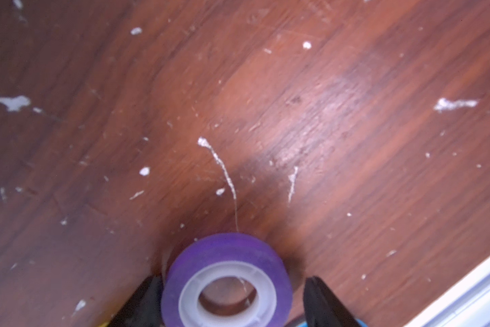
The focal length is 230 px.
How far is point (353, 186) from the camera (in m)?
0.09
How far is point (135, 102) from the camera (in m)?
0.08
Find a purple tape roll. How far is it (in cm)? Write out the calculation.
Pixel: (233, 255)
Edge pixels: (165, 285), (290, 285)
Size in pixels = 290 − 165 = 125 px
Real size ≈ 4.9 cm
Depth = focal length × real size / size in pixels = 230 × 4.9 / 125 = 9.0 cm
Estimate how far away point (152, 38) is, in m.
0.07
